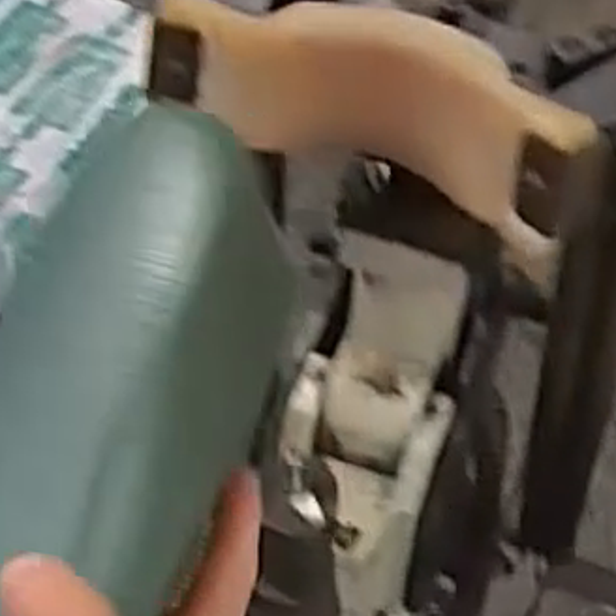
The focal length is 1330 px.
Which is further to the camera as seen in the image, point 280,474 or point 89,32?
point 89,32

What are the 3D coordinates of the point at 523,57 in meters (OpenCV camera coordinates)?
(0.103, -0.119, 0.645)

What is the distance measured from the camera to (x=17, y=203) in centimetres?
102.3

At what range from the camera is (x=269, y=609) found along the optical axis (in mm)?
677

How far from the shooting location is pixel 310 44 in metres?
0.582

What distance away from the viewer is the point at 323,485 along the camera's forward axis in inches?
24.49

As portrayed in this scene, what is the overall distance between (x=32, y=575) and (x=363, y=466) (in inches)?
18.13

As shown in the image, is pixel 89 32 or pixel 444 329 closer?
pixel 444 329

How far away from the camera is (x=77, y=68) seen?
1.088 meters

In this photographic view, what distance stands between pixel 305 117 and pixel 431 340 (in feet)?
0.749

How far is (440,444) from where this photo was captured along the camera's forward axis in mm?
808

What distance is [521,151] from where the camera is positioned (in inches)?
22.09

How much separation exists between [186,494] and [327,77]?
0.636ft

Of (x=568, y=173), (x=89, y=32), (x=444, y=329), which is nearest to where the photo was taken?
(x=568, y=173)

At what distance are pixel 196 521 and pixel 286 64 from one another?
0.675ft

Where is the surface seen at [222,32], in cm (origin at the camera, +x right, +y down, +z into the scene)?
(-3.7, -11.9, 58.4)

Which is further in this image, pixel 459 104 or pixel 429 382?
pixel 429 382

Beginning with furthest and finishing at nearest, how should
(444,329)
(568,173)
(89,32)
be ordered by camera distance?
1. (89,32)
2. (444,329)
3. (568,173)

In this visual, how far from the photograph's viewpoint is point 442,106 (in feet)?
1.857

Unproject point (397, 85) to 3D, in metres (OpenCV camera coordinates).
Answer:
(0.038, -0.094, 0.572)

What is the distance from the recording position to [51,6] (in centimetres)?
113.6

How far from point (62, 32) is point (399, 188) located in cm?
47.4

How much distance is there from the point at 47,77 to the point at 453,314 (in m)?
0.470
